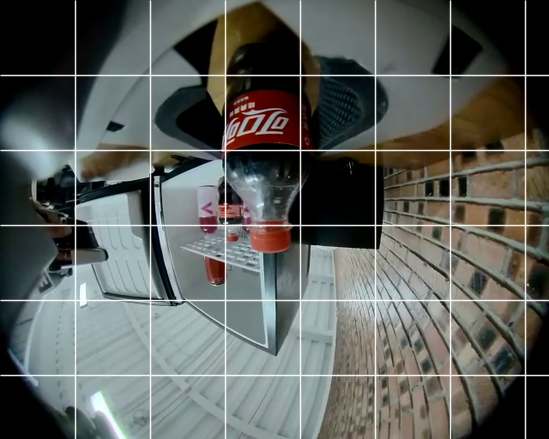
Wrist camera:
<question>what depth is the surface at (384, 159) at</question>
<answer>0.297 m.</answer>
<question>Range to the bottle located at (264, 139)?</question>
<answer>0.060 m.</answer>
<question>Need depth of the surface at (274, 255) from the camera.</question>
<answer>0.184 m.</answer>
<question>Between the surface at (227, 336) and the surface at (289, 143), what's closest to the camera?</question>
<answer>The surface at (289, 143).</answer>
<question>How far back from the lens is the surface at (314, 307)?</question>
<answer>2.072 m.</answer>
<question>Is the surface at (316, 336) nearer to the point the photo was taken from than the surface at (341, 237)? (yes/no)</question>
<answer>No.</answer>
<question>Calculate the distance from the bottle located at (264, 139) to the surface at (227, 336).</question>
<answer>2.409 m.</answer>
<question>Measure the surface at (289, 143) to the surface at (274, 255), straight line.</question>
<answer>0.152 m.</answer>
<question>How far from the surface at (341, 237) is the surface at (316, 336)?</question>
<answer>1.871 m.</answer>
